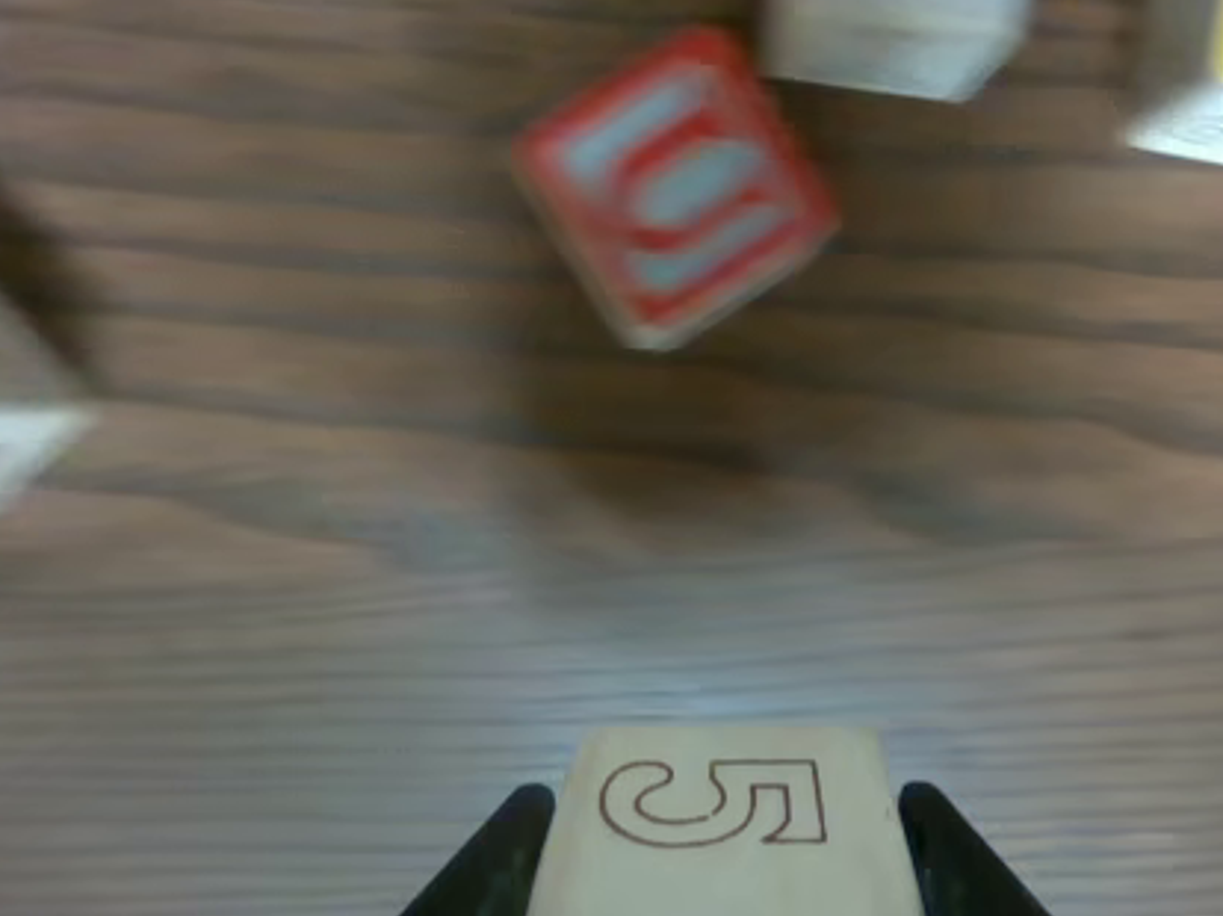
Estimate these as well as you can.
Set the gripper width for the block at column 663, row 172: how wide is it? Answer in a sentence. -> To fit around the block at column 663, row 172, the fingers should spread 3 centimeters.
